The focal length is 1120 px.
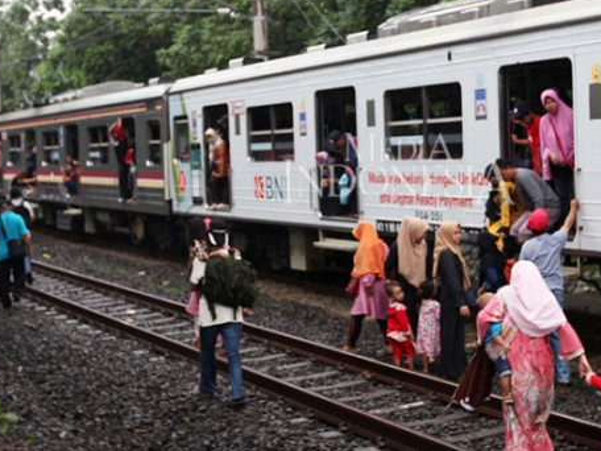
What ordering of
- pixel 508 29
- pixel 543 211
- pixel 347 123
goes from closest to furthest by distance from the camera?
pixel 543 211 → pixel 508 29 → pixel 347 123

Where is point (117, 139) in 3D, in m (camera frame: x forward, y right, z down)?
(21.68, -3.43, -1.65)

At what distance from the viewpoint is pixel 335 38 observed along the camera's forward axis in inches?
1135

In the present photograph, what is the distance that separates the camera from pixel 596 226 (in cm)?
979

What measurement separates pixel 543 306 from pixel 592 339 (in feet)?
15.1

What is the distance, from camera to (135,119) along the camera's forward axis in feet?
68.7

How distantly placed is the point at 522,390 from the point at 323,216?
26.1 ft

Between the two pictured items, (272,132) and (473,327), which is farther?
(272,132)

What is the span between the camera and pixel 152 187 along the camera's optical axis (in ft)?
67.1

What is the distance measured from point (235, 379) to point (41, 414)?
1.73 m

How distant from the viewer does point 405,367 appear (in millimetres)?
10381

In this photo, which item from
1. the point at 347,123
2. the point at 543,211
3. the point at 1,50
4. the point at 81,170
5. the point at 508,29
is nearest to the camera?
the point at 543,211

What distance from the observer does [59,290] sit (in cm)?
1744

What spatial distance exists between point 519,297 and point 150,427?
360 cm

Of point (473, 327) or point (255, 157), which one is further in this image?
point (255, 157)

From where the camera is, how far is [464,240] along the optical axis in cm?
1187

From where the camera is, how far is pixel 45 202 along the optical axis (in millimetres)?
27500

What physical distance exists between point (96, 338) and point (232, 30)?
1886 cm

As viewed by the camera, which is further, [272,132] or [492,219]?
[272,132]

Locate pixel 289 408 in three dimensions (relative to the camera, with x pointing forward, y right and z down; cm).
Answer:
(938, -8, 150)

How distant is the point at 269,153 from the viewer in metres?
16.0

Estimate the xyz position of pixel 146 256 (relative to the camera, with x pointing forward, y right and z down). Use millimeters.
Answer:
(22249, -2948, 586)

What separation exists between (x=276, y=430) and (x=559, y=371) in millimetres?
2479
